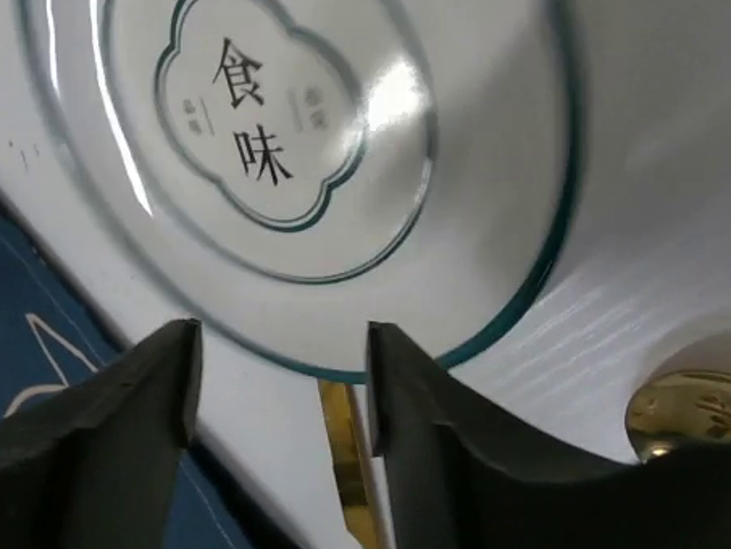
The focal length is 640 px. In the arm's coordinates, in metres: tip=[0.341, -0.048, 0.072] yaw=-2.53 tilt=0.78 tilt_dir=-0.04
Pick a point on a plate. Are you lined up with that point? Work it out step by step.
Plate: pixel (309, 81)
Where the gripper would land if lowered straight down: (405, 256)
Error right in the image ~ -0.032 m
Error up in the image ~ 0.048 m
Image right, in the arm's axes = (cos(yaw), sin(yaw)) = (cos(-2.53), sin(-2.53)) = (-0.819, -0.574)
Image up, in the arm's axes = (-sin(yaw), cos(yaw)) = (0.574, -0.819)
Move = error right * image right + error up * image up = -0.032 * (-0.819, -0.574) + 0.048 * (0.574, -0.819) = (0.054, -0.021) m
Goal = tip + move = (0.341, -0.048) + (0.054, -0.021) = (0.395, -0.069) m
Distance to move = sqrt(0.054**2 + (-0.021)**2) = 0.058 m
Lined up (within 0.02 m)? 0.058 >= 0.02, so no
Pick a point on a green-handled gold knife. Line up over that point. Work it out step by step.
Green-handled gold knife: pixel (350, 469)
Where the gripper would land if lowered straight down: (405, 256)
Error right in the image ~ -0.015 m
Error up in the image ~ -0.092 m
Image right, in the arm's axes = (cos(yaw), sin(yaw)) = (cos(-2.53), sin(-2.53)) = (-0.819, -0.574)
Image up, in the arm's axes = (-sin(yaw), cos(yaw)) = (0.574, -0.819)
Move = error right * image right + error up * image up = -0.015 * (-0.819, -0.574) + (-0.092) * (0.574, -0.819) = (-0.041, 0.084) m
Goal = tip + move = (0.341, -0.048) + (-0.041, 0.084) = (0.300, 0.036) m
Distance to move = sqrt((-0.041)**2 + 0.084**2) = 0.093 m
Already lined up (within 0.02 m)? 0.093 >= 0.02, so no
